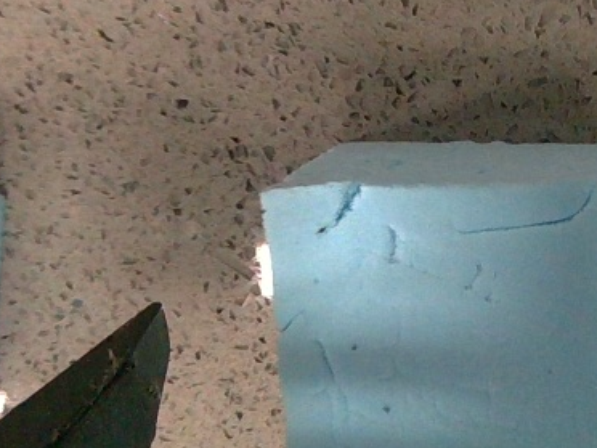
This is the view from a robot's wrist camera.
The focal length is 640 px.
Question: Of the spot at pixel (349,118) and the spot at pixel (342,378), is the latter farther from the camera?
Answer: No.

Question: In terms of distance to the camera, which is greater: the spot at pixel (471,302) or the spot at pixel (249,329)?
Answer: The spot at pixel (249,329).

Question: Please report the distance between the lens and the spot at pixel (21,346). Round it.
Answer: About 0.18 m.

Question: What's the camera's distance to the spot at pixel (29,7)? Round it.
Answer: About 0.16 m.

